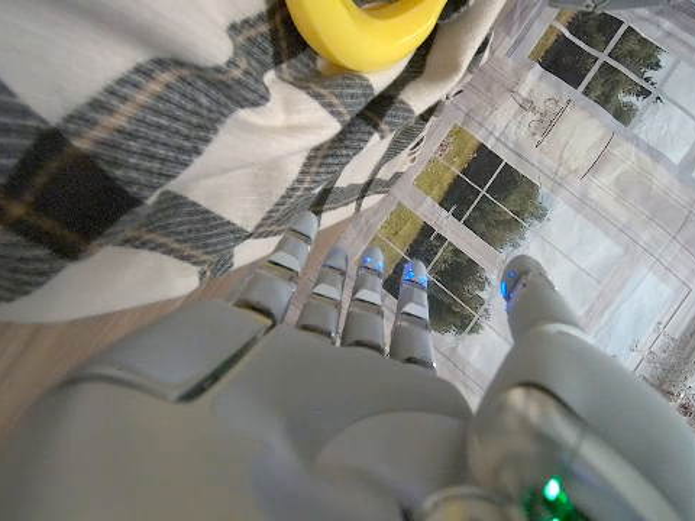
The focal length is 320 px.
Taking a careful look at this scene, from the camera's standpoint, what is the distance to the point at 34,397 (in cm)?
24.6

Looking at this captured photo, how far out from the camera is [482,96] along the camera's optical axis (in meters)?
0.638

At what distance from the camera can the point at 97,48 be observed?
0.448ft

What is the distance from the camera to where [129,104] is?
5.96 inches

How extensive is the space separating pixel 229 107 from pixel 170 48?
4.8 centimetres

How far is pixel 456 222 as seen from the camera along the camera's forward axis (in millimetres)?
628

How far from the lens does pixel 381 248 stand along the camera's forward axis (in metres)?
0.654

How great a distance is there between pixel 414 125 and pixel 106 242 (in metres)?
0.432

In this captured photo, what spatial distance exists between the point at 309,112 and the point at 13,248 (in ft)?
0.535

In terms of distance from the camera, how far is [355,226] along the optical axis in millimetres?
667

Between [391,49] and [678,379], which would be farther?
[678,379]

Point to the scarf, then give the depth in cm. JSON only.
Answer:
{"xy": [118, 159], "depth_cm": 15.4}

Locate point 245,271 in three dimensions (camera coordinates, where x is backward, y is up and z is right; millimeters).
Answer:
(-383, -12, -110)

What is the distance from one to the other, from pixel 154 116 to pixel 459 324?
0.574 meters

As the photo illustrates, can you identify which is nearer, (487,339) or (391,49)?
(391,49)

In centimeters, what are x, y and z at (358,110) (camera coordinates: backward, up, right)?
(-26.7, 11.2, 1.1)

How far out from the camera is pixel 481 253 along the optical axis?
2.006 ft

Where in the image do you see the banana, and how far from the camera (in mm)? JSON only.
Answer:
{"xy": [361, 26], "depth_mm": 213}

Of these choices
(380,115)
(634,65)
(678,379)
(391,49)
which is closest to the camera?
(391,49)
